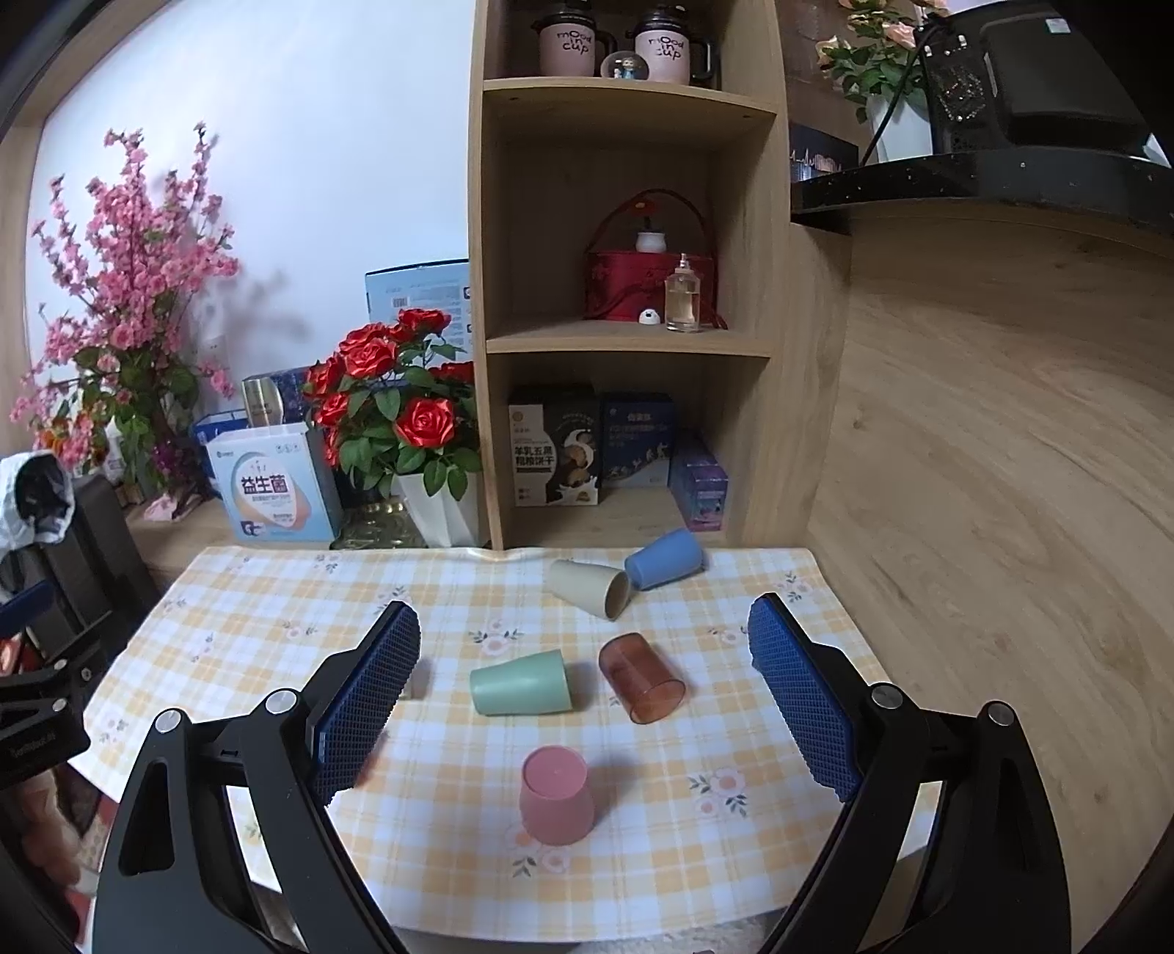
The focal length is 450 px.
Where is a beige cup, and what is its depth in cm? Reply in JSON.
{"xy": [601, 591], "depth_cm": 58.5}
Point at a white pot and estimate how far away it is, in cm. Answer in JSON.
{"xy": [446, 521], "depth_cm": 72.1}
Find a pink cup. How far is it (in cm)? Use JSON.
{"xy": [556, 803], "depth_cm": 28.9}
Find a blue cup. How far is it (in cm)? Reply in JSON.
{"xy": [674, 558], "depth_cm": 66.3}
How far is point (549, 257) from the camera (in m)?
0.837
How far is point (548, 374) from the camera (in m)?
0.964
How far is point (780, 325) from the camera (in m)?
0.586
